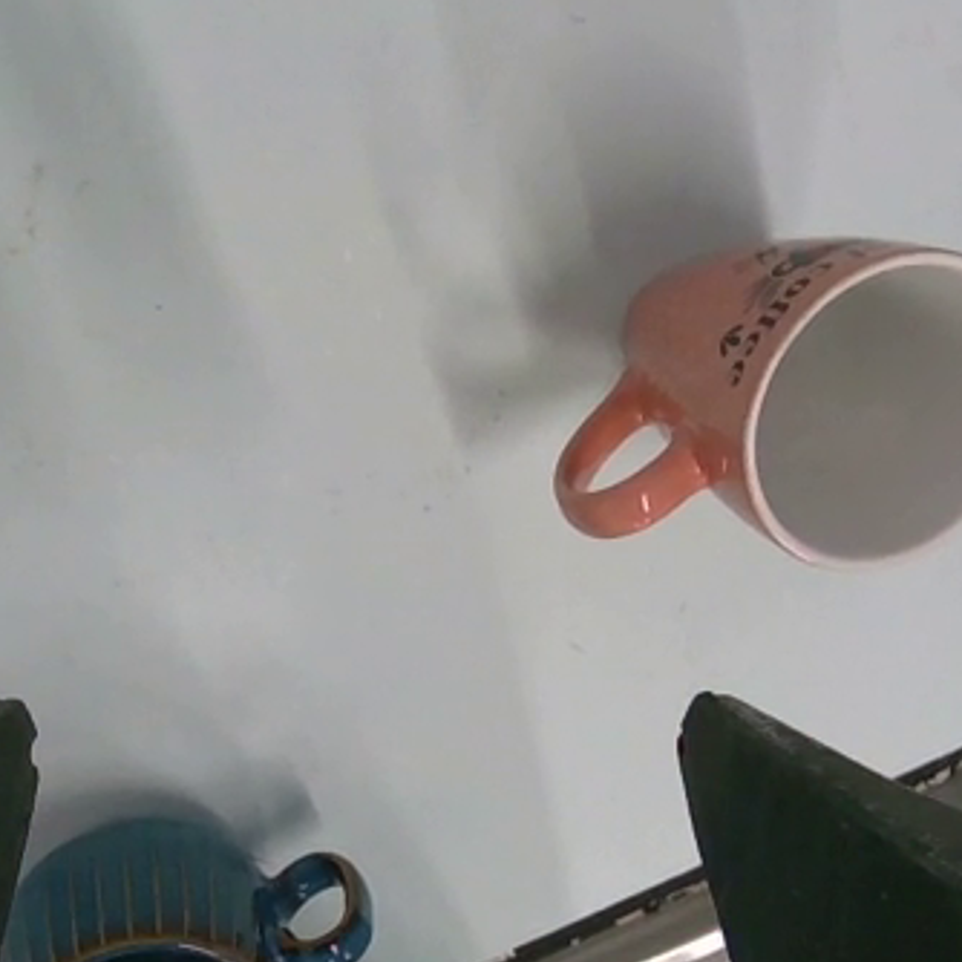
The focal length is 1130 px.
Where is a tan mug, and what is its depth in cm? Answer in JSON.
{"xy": [848, 384], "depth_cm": 27.5}
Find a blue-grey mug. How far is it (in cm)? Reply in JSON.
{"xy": [131, 911], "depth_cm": 28.1}
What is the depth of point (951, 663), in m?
0.376
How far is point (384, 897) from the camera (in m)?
0.361
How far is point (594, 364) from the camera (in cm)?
30.4
